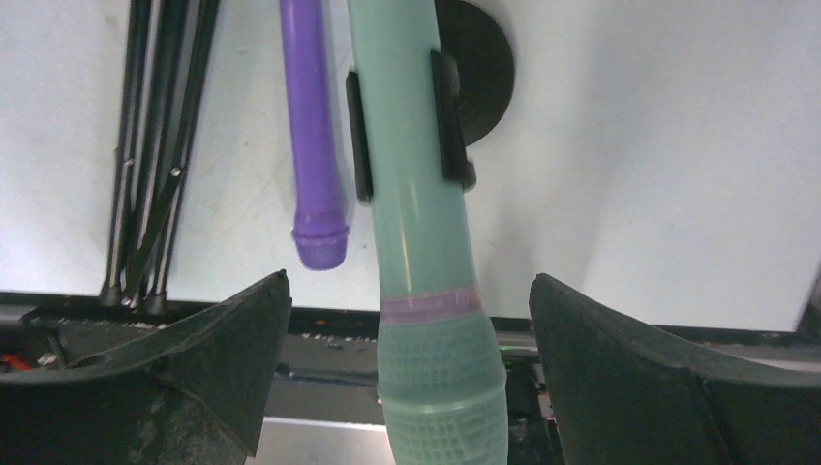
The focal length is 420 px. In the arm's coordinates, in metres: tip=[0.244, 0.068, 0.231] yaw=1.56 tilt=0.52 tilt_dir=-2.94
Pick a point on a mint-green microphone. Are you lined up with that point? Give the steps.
Mint-green microphone: pixel (437, 349)
Going straight down, the gripper lands at: (409, 280)
Gap right in the image ≈ 0.012 m
Gap up in the image ≈ -0.009 m
Image right, in the arm's axes = (cos(yaw), sin(yaw)) = (cos(1.56), sin(1.56)) = (0.011, 1.000)
Image up, in the arm's axes = (-sin(yaw), cos(yaw)) = (-1.000, 0.011)
Move = gap right × image right + gap up × image up = 0.012 × (0.011, 1.000) + (-0.009) × (-1.000, 0.011) = (0.009, 0.012) m
Target = tip + move = (0.244, 0.068) + (0.009, 0.012) = (0.253, 0.080) m
Length of the move = √(0.009² + 0.012²) = 0.015 m
Lined up (within 0.02 m)? 0.015 < 0.02, so yes
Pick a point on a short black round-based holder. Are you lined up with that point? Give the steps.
Short black round-based holder: pixel (471, 34)
Going straight down, the gripper lands at: (409, 280)
Gap right in the image ≈ 0.019 m
Gap up in the image ≈ 0.092 m
Image right, in the arm's axes = (cos(yaw), sin(yaw)) = (cos(1.56), sin(1.56)) = (0.011, 1.000)
Image up, in the arm's axes = (-sin(yaw), cos(yaw)) = (-1.000, 0.011)
Move = gap right × image right + gap up × image up = 0.019 × (0.011, 1.000) + 0.092 × (-1.000, 0.011) = (-0.092, 0.020) m
Target = tip + move = (0.244, 0.068) + (-0.092, 0.020) = (0.152, 0.088) m
Length of the move = √((-0.092)² + 0.020²) = 0.094 m
Lined up (within 0.02 m)? 0.094 ≥ 0.02, so no
